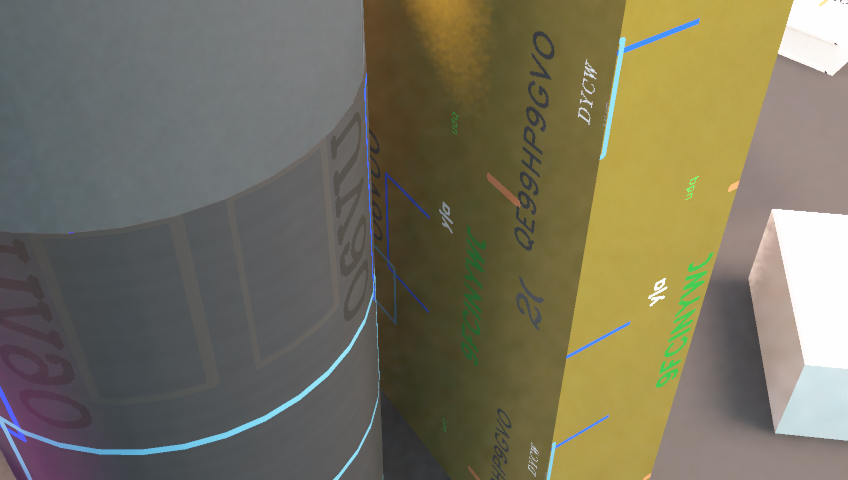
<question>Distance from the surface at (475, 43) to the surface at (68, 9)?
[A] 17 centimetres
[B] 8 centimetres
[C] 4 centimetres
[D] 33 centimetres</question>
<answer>[B]</answer>
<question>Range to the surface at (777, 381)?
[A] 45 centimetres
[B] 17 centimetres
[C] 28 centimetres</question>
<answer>[C]</answer>
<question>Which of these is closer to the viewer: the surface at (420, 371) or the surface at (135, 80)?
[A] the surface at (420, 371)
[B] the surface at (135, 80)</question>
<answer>[B]</answer>
